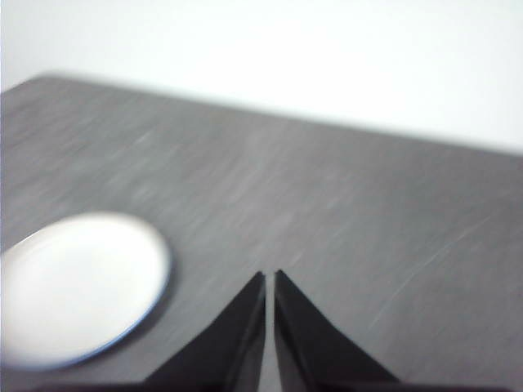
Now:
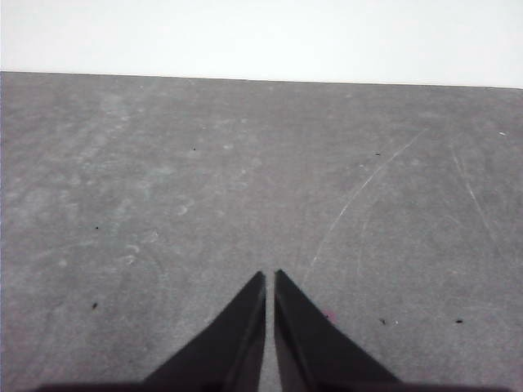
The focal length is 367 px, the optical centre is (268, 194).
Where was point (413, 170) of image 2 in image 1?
[476, 253]
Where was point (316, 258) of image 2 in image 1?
[381, 315]
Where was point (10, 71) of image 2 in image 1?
[180, 96]
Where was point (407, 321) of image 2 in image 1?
[429, 374]
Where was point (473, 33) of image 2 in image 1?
out of view
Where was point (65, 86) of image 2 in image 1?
[220, 119]
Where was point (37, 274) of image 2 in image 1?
[217, 287]
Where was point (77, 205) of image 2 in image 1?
[234, 239]
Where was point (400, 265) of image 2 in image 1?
[437, 334]
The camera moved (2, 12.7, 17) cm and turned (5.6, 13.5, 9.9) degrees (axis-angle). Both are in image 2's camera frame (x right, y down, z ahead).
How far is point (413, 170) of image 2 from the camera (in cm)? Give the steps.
Match in image 1: (476, 253)
Lens distortion: small
Without the rotation = (476, 253) rotated by (-5.6, -13.5, -9.9) degrees = (385, 256)
Parallax in y = 256 - 170 = 86 px
Pixels from centre = 256 - 194 = 62 px
Depth = (focal length * move down - pixels from centre * move ahead) / parallax = (367 * 12.7 - 62 * 17) / 86 = (4660.9 - 1054) / 86 = 3606.9 / 86 = 41.9 cm
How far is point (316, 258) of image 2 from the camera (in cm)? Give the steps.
Match in image 1: (381, 315)
Lens distortion: small
Without the rotation = (381, 315) rotated by (-5.6, -13.5, -9.9) degrees = (315, 335)
Parallax in y = 335 - 258 = 77 px
Pixels from centre = 335 - 194 = 141 px
Depth = (focal length * move down - pixels from centre * move ahead) / parallax = (367 * 12.7 - 141 * 17) / 77 = (4660.9 - 2397) / 77 = 2263.9 / 77 = 29.4 cm
